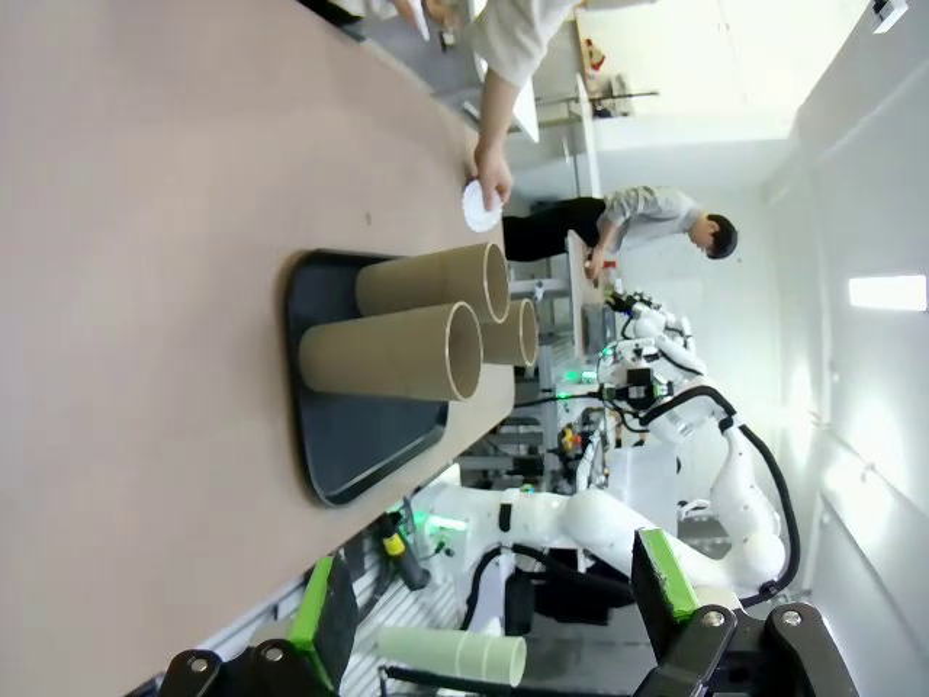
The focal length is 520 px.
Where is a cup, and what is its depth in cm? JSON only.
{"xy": [466, 275], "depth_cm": 51.8}
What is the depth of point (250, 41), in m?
0.387
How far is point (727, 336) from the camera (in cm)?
454.6
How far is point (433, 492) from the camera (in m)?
1.055
